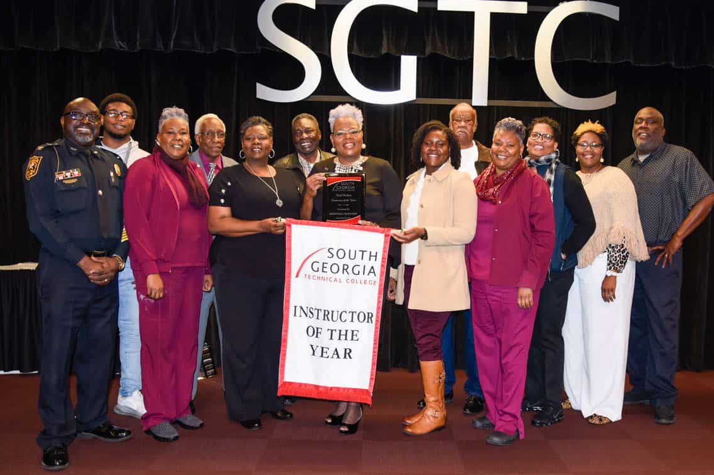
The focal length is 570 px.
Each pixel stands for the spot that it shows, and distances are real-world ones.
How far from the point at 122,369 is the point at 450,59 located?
3615 millimetres

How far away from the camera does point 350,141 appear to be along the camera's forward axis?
10.3 ft

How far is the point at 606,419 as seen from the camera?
140 inches

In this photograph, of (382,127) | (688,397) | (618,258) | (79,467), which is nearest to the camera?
(79,467)

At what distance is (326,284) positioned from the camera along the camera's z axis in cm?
309

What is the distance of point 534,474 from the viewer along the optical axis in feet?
9.25

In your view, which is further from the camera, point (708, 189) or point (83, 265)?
point (708, 189)

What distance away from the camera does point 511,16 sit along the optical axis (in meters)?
4.70

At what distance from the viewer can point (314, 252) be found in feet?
10.1

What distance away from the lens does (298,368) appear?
3.12 metres

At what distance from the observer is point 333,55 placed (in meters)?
4.47

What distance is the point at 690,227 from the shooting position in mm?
3729

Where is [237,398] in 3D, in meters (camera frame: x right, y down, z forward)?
(-0.71, 0.96, 3.40)

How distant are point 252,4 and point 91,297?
2.81 m

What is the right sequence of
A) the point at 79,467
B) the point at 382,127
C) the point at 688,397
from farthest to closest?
1. the point at 382,127
2. the point at 688,397
3. the point at 79,467

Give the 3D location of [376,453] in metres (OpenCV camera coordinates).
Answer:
(0.11, 1.16, 3.05)

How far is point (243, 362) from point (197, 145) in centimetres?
237

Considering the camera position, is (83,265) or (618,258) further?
(618,258)

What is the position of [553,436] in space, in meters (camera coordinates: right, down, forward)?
(1.15, 1.16, 3.31)

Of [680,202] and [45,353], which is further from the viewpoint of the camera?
[680,202]

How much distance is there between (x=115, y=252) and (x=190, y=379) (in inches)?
33.5

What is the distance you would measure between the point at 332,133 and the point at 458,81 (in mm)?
2214

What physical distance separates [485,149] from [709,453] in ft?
7.59
